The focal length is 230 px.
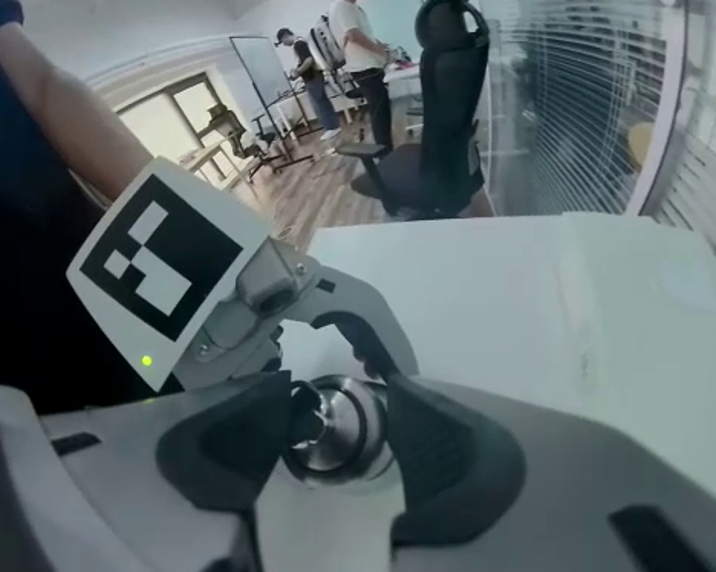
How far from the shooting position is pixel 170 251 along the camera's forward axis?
0.07 meters

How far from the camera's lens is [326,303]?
5.07 inches

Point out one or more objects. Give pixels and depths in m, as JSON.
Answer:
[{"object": "lid", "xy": [346, 422], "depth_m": 0.094}]

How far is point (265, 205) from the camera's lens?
7.007ft

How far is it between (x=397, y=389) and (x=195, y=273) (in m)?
0.10

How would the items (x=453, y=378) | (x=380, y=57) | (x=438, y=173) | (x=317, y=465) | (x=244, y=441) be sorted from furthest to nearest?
(x=380, y=57) > (x=438, y=173) > (x=453, y=378) > (x=317, y=465) > (x=244, y=441)

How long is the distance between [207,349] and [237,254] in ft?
0.17

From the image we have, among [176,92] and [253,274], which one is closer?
[253,274]

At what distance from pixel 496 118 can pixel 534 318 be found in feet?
4.37

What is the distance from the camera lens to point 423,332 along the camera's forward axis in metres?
0.25

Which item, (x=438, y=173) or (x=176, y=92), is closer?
(x=438, y=173)

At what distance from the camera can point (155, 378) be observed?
7.3 cm

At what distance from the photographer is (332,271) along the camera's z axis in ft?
0.43

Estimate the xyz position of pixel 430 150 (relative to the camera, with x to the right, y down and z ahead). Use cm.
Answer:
(26.9, -47.7, 72.6)

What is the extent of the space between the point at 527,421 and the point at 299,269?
0.11 meters

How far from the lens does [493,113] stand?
984 mm

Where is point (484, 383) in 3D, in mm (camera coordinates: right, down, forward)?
(121, 94, 203)

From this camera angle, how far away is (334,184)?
1.97 m
